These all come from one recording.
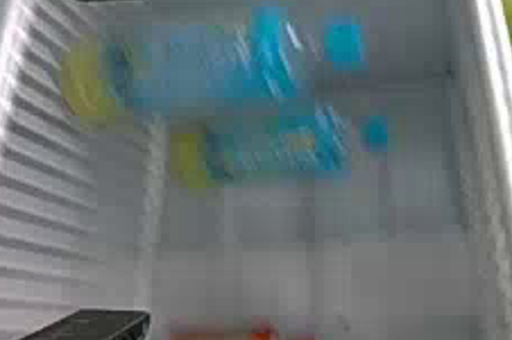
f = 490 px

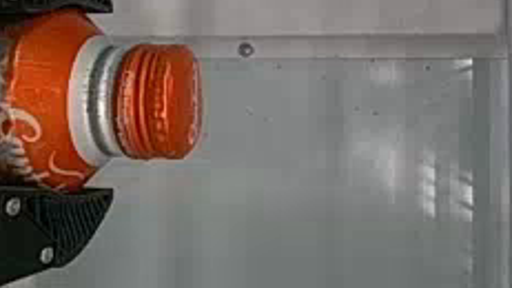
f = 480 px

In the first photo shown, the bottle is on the left.
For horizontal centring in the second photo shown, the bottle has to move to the right.
